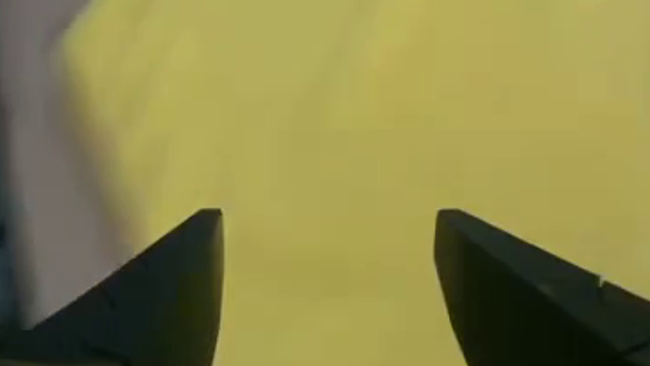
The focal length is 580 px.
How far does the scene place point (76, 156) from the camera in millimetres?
379

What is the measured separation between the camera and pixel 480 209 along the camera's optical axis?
24.3 cm

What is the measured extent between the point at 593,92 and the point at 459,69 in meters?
0.056

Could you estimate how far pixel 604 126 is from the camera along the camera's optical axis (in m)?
0.227

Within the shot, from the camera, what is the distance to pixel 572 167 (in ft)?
0.753

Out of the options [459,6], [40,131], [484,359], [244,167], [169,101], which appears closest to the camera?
[484,359]

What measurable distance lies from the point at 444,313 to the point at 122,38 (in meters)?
0.284

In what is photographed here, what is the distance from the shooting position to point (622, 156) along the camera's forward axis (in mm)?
222

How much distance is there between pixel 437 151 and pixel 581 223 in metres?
0.064

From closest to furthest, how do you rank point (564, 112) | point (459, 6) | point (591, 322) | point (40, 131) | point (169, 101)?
point (591, 322) < point (564, 112) < point (459, 6) < point (169, 101) < point (40, 131)

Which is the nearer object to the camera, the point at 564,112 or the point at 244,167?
the point at 564,112

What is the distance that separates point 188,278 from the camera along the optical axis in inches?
2.99

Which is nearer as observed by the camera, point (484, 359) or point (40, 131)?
point (484, 359)

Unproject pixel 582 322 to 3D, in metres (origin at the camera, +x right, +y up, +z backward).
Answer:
(0.029, -0.016, -0.069)

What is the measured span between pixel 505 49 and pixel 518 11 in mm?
18

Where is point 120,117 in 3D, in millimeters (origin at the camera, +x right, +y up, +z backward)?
(-133, 43, -367)

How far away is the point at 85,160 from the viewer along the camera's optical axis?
374mm

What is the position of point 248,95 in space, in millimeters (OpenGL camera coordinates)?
(-43, 49, -319)

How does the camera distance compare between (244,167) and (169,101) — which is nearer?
(244,167)

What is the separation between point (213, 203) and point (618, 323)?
259mm

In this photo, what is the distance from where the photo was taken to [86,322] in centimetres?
6.3

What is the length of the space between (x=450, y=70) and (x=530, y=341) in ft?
0.658

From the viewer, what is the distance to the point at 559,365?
73mm
